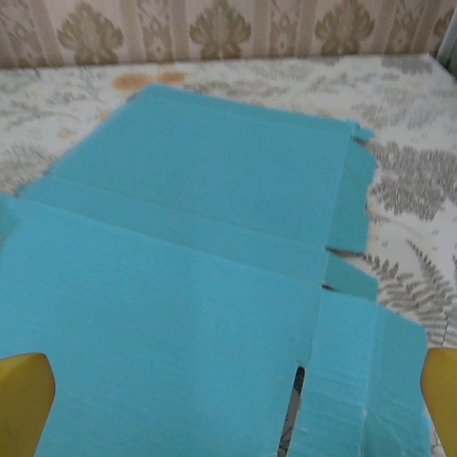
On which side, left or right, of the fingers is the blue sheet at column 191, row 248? left
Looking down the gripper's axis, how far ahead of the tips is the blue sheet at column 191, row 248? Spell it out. one hundred nineteen millimetres
